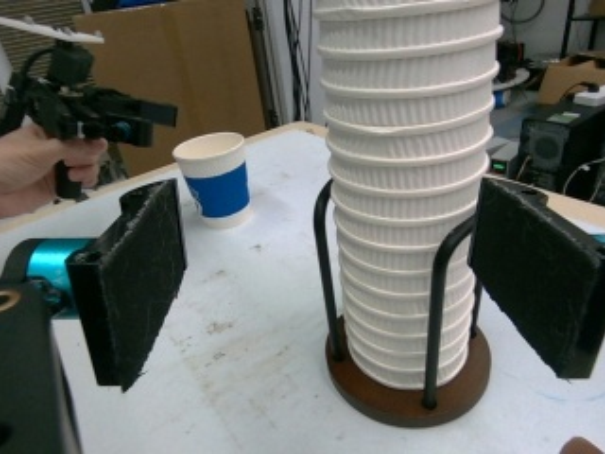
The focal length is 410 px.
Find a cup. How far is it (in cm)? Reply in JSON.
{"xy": [220, 193], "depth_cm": 44.8}
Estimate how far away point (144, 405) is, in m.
0.276
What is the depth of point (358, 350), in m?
0.253
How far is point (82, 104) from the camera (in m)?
0.371
